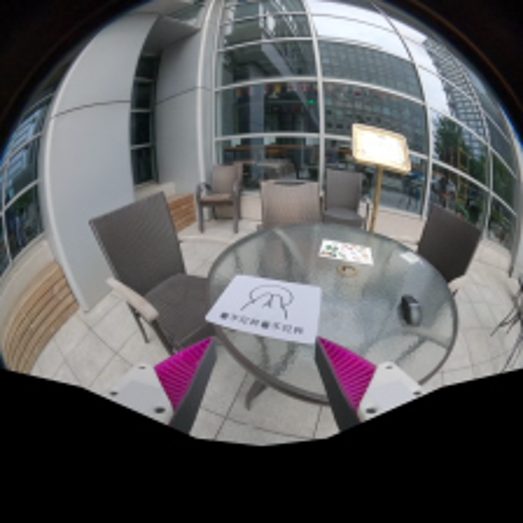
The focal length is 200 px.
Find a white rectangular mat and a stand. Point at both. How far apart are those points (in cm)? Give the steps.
White rectangular mat: pixel (262, 307), depth ~ 51.9 cm
Stand: pixel (381, 152), depth ~ 104.1 cm
Offset in the image plane ~ 115.6 cm
Depth offset = 104.1 - 51.9 = 52.2 cm
Total distance = sqrt(offset in the image plane**2 + depth offset**2) = sqrt(115.6**2 + 52.2**2) = 126.8 cm
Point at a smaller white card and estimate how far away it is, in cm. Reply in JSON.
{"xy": [346, 250], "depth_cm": 77.9}
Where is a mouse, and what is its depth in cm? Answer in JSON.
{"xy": [412, 307], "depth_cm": 42.6}
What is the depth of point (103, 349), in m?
1.109
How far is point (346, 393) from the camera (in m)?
0.078
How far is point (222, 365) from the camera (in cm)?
113.1
